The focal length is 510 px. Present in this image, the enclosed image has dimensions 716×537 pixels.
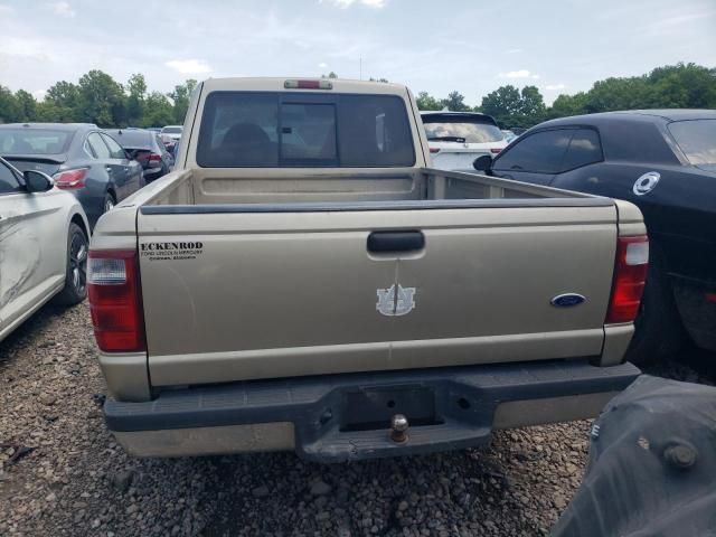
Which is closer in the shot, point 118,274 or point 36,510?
point 118,274

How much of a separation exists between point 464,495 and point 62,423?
8.08ft

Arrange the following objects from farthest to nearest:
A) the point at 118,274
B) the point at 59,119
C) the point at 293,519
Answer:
1. the point at 59,119
2. the point at 293,519
3. the point at 118,274

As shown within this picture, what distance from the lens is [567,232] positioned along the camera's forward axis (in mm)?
2117

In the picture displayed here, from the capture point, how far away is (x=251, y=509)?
2477 mm

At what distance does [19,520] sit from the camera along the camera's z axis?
94.5 inches

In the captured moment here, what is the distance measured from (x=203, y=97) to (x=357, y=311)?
8.59ft

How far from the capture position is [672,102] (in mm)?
49344

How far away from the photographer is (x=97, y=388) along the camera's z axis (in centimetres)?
356

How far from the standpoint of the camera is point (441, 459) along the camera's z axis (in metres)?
2.84

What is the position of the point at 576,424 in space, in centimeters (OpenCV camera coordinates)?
(138, 99, 323)

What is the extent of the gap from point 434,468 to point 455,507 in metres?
0.29

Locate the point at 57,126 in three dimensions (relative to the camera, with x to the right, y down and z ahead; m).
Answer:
(-3.97, -1.87, 6.76)

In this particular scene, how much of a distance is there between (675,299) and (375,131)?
2.44m

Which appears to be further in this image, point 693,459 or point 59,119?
point 59,119

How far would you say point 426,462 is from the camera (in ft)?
9.23

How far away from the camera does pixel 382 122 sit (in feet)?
13.4

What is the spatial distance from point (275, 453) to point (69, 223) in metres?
3.37

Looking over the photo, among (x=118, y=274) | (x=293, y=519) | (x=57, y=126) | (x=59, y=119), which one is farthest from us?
(x=59, y=119)

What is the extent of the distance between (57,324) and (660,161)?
5.13 m

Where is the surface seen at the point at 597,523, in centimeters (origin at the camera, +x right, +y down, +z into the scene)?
(58, 61, 123)

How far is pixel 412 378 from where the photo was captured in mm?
2160

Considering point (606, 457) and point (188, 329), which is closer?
point (606, 457)
